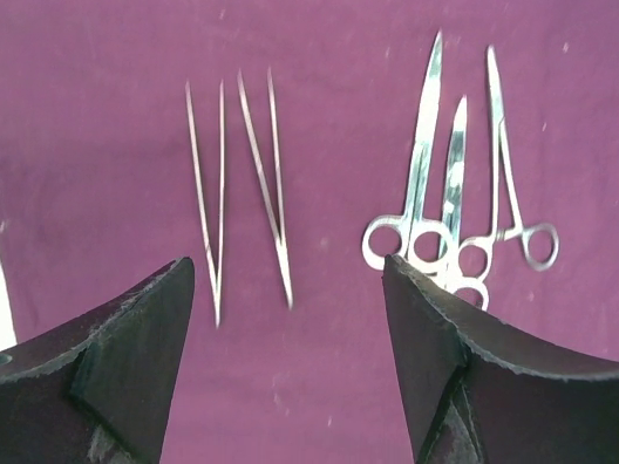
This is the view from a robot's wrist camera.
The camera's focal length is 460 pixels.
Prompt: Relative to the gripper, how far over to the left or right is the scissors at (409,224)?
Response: Probably 0.064 m to the right.

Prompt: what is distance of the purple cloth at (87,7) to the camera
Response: About 0.221 m.

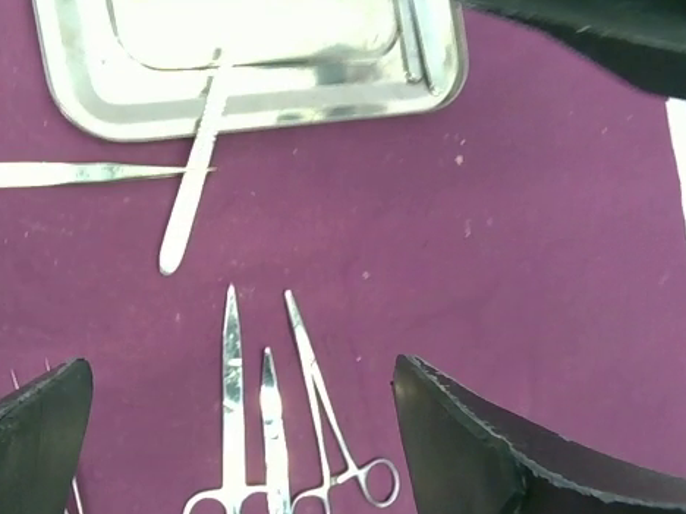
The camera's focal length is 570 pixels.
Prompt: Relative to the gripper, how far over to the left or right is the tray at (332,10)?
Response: Probably 0.043 m to the right.

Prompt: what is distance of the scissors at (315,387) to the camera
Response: About 0.322 m.

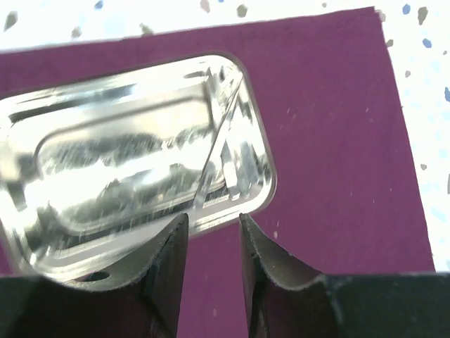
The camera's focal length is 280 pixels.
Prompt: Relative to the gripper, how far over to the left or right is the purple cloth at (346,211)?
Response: Probably 0.144 m to the right.

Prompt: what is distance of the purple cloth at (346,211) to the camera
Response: About 0.315 m.

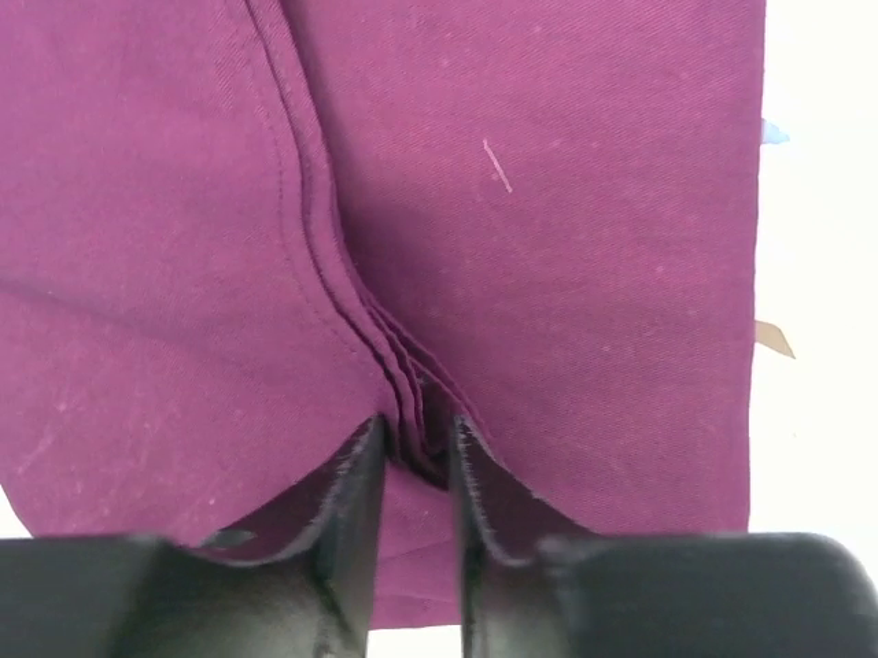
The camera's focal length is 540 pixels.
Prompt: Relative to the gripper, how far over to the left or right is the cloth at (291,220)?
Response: Probably 0.032 m to the left.

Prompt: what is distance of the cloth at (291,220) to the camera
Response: About 0.139 m.

